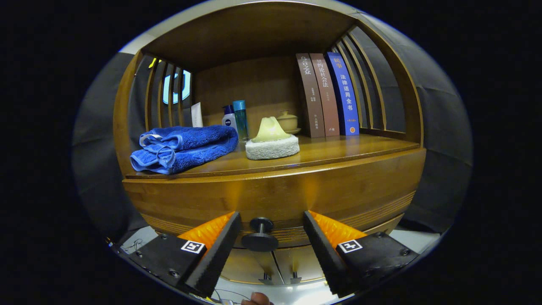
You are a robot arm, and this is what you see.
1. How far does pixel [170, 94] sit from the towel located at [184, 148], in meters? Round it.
0.30 m
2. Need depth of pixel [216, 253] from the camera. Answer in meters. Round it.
0.06 m
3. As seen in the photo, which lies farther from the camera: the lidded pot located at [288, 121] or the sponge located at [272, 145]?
the lidded pot
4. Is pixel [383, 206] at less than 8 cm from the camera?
no
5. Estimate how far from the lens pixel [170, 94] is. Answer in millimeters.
279 mm
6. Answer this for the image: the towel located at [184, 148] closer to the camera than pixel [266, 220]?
no
